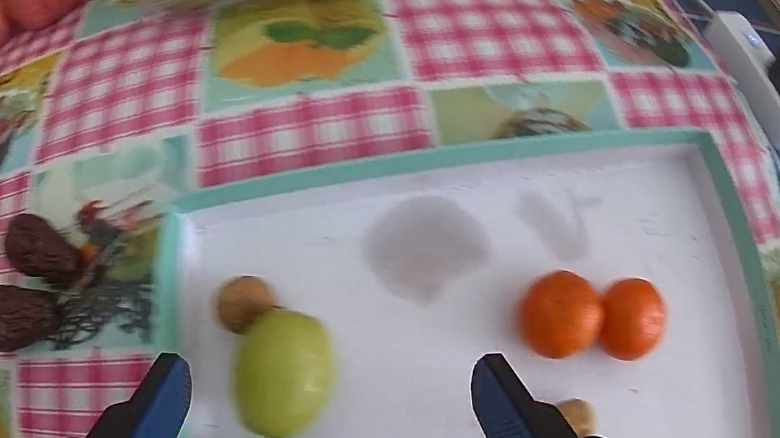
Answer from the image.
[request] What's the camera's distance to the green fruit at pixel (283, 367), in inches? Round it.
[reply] It's 6 inches away.
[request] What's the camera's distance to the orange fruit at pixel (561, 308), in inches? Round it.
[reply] It's 6 inches away.
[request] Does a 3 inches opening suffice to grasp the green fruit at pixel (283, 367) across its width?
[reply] yes
